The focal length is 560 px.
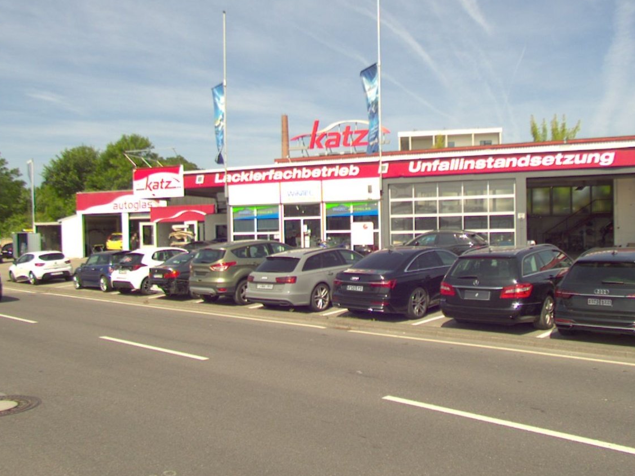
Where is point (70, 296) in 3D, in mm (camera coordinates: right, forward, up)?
(-8283, 19006, -1907)

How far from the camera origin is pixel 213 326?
11.1m

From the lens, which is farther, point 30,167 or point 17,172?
point 17,172

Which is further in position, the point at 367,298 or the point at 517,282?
the point at 367,298

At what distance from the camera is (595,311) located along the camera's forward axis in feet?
27.6

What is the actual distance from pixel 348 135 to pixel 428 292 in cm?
2185

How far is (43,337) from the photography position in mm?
9511

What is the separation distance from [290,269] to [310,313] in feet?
4.62

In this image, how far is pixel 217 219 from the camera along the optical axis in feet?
115

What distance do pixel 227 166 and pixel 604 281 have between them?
68.7ft

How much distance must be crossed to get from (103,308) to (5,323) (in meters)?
3.48

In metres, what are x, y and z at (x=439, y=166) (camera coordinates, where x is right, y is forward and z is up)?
(5.15, 23.48, 2.90)

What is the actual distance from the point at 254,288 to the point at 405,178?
12.2 meters

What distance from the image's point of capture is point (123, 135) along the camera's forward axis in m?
52.4

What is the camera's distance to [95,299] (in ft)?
57.5

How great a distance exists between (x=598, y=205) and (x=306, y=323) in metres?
32.7

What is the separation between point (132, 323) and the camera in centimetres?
1160

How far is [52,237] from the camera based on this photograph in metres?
45.8

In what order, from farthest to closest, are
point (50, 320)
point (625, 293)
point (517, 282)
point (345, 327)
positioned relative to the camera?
1. point (50, 320)
2. point (345, 327)
3. point (517, 282)
4. point (625, 293)

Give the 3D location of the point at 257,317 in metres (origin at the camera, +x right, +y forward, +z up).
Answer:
(-1.33, 12.56, -1.73)

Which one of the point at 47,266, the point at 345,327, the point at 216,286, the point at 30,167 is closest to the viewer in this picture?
the point at 345,327

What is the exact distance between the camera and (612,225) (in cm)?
3113

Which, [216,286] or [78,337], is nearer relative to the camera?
[78,337]
